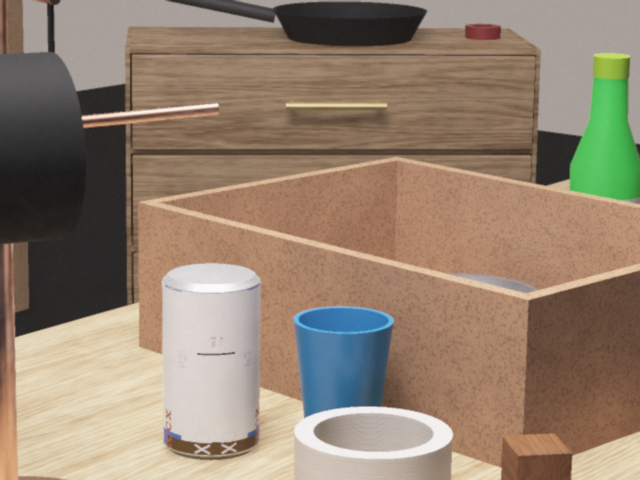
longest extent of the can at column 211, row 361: 0.13 m
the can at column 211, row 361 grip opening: 0.06 m
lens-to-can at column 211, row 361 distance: 1.25 m
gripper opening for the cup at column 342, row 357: 0.06 m
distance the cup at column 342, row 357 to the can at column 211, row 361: 0.09 m
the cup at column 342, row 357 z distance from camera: 1.25 m
